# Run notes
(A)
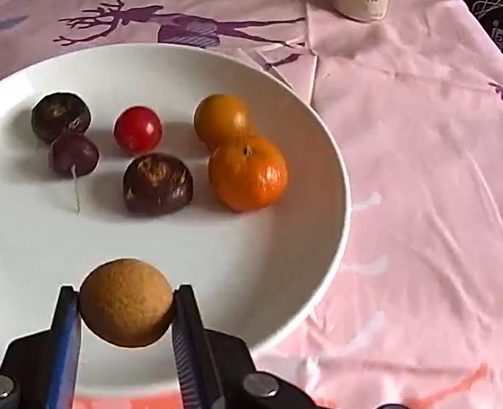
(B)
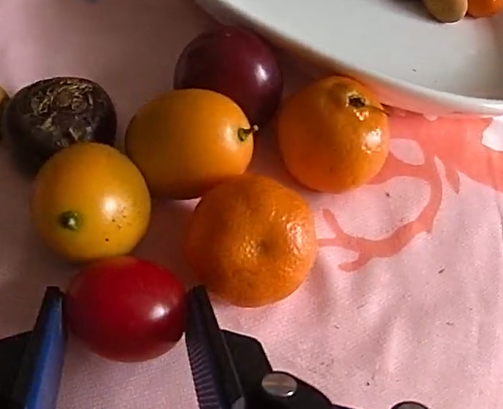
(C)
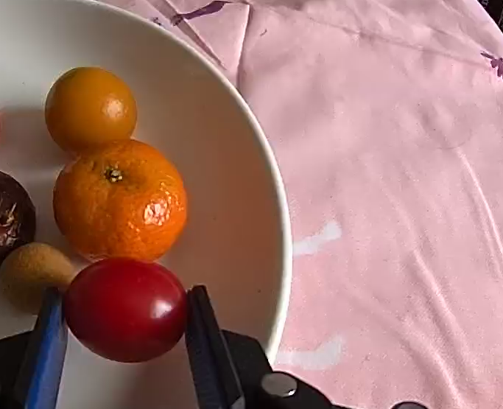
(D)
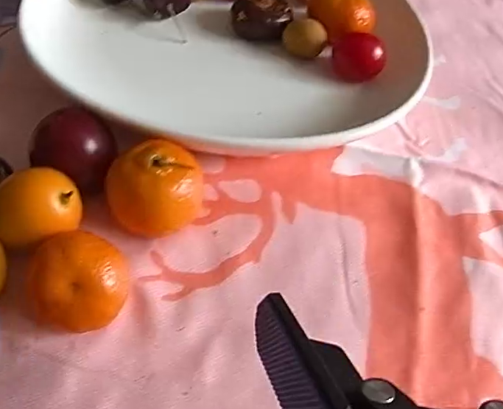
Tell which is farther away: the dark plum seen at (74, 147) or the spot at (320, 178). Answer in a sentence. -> Of the dark plum seen at (74, 147) and the spot at (320, 178), the one farther from the camera is the spot at (320, 178).
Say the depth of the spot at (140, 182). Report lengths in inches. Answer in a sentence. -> Seen from the camera, the spot at (140, 182) lies at a depth of 6.6 in.
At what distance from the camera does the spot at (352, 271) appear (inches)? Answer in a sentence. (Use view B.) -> The spot at (352, 271) sits 5.9 in from the camera.
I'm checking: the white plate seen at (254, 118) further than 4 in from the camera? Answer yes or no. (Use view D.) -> Yes.
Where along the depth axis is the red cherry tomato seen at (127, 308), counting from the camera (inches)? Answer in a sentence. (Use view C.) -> Relative to the camera, the red cherry tomato seen at (127, 308) sits at a depth of 4.0 in.
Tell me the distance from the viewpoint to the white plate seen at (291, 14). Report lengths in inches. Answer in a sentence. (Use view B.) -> From where the picture was taken, the white plate seen at (291, 14) is about 8.2 in away.
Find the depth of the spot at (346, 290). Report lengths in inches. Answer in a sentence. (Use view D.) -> The spot at (346, 290) has a depth from the camera of 7.5 in.
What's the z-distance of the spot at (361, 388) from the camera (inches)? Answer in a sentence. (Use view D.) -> The spot at (361, 388) sits 3.3 in from the camera.
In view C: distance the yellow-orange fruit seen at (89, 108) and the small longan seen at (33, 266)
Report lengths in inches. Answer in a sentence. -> The segment joining the yellow-orange fruit seen at (89, 108) and the small longan seen at (33, 266) has a length of 2.5 in.
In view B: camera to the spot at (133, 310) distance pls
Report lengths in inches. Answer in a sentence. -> The distance between the lens and the spot at (133, 310) is 4.1 in.
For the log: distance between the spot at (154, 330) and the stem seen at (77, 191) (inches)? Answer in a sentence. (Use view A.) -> The Euclidean distance from the spot at (154, 330) to the stem seen at (77, 191) measures 6.9 in.
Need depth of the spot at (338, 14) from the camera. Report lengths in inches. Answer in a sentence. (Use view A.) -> The camera is separated from the spot at (338, 14) by 17.9 in.
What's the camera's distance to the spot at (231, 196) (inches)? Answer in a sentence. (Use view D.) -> The distance from the camera to the spot at (231, 196) is 8.2 in.
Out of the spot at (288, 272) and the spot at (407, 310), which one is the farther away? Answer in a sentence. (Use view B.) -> Given the spot at (288, 272) and the spot at (407, 310), the farther one from the lens is the spot at (407, 310).
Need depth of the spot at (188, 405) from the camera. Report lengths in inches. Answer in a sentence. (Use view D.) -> From the lens, the spot at (188, 405) is about 6.0 in away.
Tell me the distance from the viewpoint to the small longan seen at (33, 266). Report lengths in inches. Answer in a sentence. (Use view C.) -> Looking through the camera, the small longan seen at (33, 266) is about 5.0 in away.
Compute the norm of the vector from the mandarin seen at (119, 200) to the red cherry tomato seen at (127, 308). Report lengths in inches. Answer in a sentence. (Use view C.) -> Measured point to point, the mandarin seen at (119, 200) and the red cherry tomato seen at (127, 308) are 1.6 in apart.
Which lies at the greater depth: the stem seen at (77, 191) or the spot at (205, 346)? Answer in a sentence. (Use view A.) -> Between the stem seen at (77, 191) and the spot at (205, 346), the one lying at greater depth is the stem seen at (77, 191).
